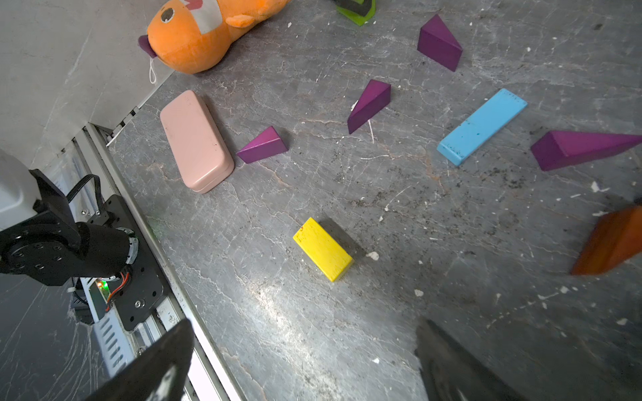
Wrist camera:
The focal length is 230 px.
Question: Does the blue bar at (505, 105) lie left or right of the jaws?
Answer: right

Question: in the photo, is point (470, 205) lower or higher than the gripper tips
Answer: higher

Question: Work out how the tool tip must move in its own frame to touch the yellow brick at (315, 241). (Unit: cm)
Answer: right 0.4 cm; down 5.0 cm; forward 12.6 cm

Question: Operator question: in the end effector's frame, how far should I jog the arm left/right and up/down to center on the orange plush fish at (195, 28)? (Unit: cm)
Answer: left 17.0 cm; up 15.1 cm

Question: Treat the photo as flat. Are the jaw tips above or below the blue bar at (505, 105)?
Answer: below

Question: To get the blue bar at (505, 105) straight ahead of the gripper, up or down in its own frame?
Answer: up

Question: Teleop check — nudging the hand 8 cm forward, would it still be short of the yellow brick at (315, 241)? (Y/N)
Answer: Y

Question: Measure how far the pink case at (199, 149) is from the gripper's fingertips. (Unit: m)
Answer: about 0.291 m

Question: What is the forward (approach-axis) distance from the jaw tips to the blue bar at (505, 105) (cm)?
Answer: about 19.0 cm

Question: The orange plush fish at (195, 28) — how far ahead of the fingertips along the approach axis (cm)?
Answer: about 33.5 cm

